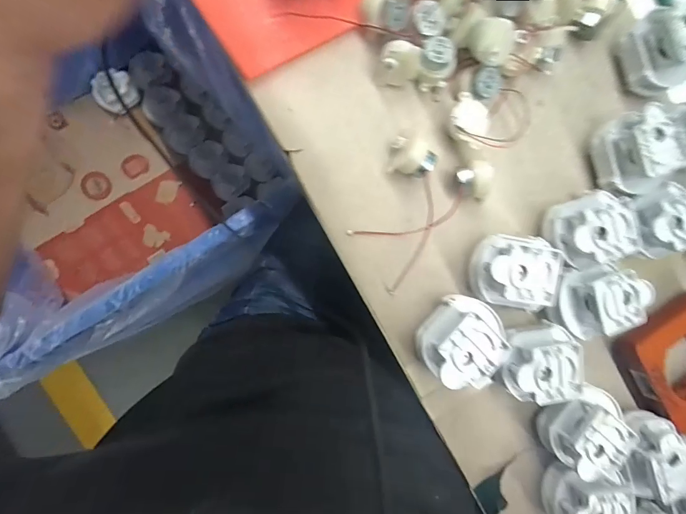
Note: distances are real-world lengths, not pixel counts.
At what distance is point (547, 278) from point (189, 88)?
2.225 ft

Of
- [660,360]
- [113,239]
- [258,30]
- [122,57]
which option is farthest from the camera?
[113,239]

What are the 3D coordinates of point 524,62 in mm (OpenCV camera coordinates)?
(148, -159, 289)

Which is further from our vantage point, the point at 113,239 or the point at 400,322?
the point at 113,239

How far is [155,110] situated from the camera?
0.689 meters

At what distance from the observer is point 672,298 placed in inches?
13.18

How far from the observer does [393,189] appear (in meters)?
0.309

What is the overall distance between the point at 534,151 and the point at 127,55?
2.223ft

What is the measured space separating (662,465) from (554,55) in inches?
14.07

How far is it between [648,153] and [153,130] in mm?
761

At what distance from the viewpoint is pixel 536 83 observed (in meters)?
0.311

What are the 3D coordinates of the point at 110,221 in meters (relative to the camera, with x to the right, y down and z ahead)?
(-0.440, -0.069, 0.714)

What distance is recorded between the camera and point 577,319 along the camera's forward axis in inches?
11.94

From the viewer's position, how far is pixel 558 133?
0.315m

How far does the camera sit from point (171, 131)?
67.9cm

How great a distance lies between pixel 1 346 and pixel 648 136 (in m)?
0.695

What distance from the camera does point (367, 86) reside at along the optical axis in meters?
0.304

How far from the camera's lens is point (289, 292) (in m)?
0.450

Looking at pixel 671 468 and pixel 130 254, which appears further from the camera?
pixel 130 254

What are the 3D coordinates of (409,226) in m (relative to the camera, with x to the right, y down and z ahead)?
(0.058, -0.027, 0.310)

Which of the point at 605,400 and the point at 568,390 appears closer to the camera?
the point at 568,390

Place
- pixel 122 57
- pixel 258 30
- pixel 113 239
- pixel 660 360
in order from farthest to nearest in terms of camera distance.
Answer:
pixel 113 239, pixel 122 57, pixel 660 360, pixel 258 30

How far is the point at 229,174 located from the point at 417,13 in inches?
18.85
